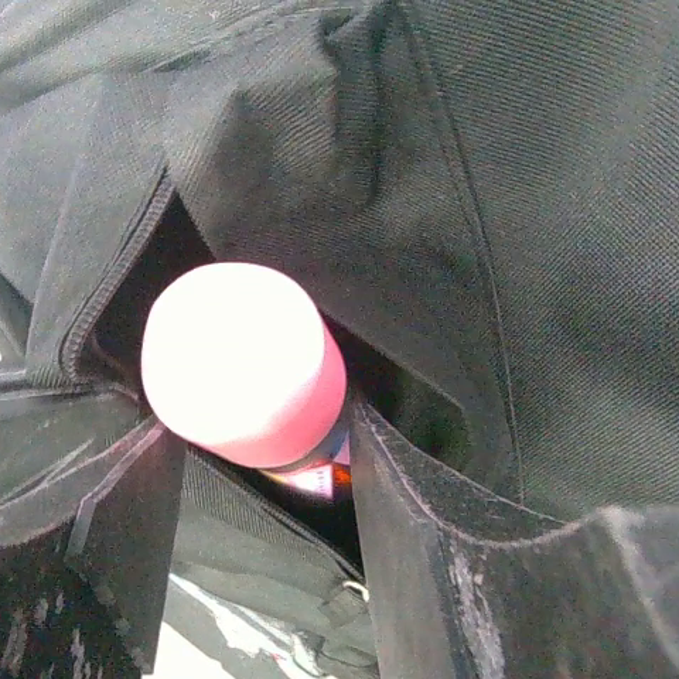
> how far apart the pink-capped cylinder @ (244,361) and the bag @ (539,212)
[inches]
About 3.0 in.
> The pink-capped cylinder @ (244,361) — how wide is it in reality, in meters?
0.047 m, roughly.
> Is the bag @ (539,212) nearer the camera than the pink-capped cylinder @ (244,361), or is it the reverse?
The pink-capped cylinder is closer to the camera.
